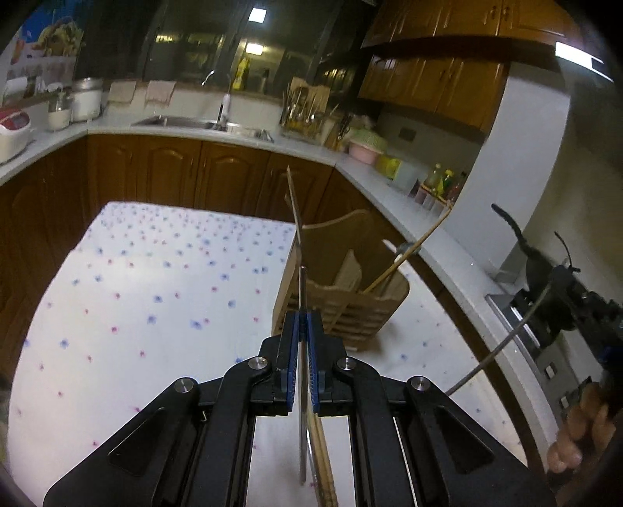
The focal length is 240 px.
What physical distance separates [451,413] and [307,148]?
1.462 m

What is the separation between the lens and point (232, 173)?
115.0 centimetres

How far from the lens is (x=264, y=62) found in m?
1.309

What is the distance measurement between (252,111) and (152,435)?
1718mm

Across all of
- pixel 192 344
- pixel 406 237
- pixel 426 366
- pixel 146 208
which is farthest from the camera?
pixel 406 237

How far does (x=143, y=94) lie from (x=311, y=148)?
125.5cm

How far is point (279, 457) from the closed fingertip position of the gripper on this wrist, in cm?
18.3

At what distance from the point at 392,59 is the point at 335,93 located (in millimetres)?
565

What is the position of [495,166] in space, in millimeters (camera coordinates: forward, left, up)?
(640, -741, 341)

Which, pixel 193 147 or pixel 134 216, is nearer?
pixel 134 216

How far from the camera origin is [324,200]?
1.311 meters

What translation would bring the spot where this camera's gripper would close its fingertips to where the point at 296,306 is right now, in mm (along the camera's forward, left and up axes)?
(142, 4, -22)

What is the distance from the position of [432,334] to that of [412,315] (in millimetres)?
57

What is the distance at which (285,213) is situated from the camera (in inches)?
53.54

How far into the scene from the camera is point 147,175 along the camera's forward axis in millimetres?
1024

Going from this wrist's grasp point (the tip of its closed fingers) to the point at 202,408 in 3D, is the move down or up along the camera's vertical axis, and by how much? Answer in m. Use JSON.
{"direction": "down", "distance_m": 0.022}

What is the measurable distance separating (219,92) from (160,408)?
172.8 centimetres

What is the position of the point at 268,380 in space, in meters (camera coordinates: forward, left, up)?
(0.084, 0.012, -0.048)

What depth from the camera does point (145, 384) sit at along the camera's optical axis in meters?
0.198

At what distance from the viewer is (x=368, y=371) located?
0.260 feet

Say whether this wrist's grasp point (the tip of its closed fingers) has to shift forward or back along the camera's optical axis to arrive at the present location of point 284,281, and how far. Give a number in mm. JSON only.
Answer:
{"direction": "forward", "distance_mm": 157}

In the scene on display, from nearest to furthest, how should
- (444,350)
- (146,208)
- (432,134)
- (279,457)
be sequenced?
(279,457)
(444,350)
(146,208)
(432,134)

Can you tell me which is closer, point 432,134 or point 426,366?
point 426,366

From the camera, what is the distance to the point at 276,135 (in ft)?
4.527

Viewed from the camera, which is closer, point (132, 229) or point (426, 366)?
point (426, 366)

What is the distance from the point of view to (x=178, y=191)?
1.131 meters

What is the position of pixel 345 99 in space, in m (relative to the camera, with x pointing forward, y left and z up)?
(1.607, -0.361, 1.251)
